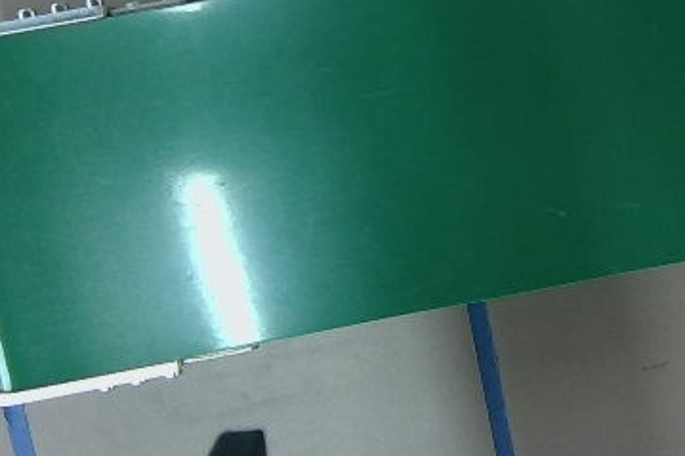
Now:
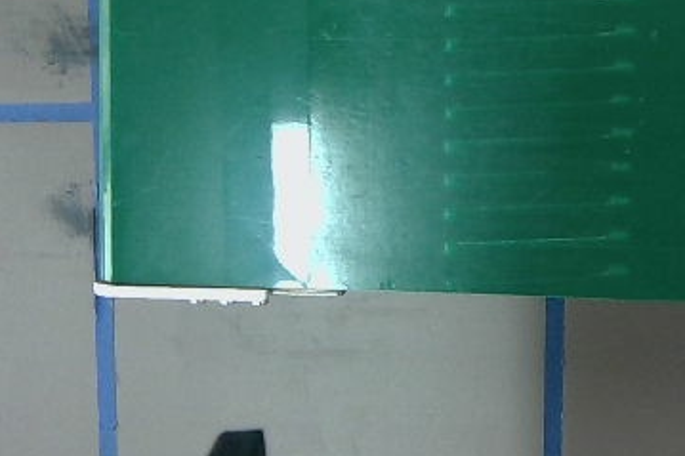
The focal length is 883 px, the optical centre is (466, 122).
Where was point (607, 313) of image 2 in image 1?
[528, 302]
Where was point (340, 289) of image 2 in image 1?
[253, 342]
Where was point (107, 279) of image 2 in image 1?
[6, 387]
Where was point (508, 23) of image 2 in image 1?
[366, 41]
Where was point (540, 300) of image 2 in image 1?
[460, 308]
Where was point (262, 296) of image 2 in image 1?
[174, 368]
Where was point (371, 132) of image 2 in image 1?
[250, 178]
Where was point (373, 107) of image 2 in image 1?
[246, 153]
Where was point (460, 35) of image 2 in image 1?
[320, 62]
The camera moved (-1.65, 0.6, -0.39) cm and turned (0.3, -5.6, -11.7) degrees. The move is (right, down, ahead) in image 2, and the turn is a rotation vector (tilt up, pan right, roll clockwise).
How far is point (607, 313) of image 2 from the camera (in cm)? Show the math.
Same point in image 1: (528, 302)
Lens distortion: small
Corrected for the turn = (528, 302) rotated by (-0.3, 5.6, 11.7) degrees = (576, 326)
Shift in x = 576 − 607 = -31 px
Pixels from centre = 576 − 466 = 110 px
Depth = (focal length × move right − pixels from centre × move ahead) ÷ shift = (883 × (-1.65) − 110 × (-0.39)) ÷ (-31) = (-1456.95 − (-42.9)) ÷ (-31) = -1414.05 ÷ (-31) = 45.6 cm
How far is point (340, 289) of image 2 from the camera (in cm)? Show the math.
Same point in image 1: (253, 342)
Lens distortion: small
Corrected for the turn = (253, 342) rotated by (-0.3, 5.6, 11.7) degrees = (302, 304)
Shift in x = 302 − 340 = -38 px
Pixels from centre = 302 − 466 = -164 px
Depth = (focal length × move right − pixels from centre × move ahead) ÷ shift = (883 × (-1.65) − (-164) × (-0.39)) ÷ (-38) = (-1456.95 − 63.96) ÷ (-38) = -1520.91 ÷ (-38) = 40.0 cm
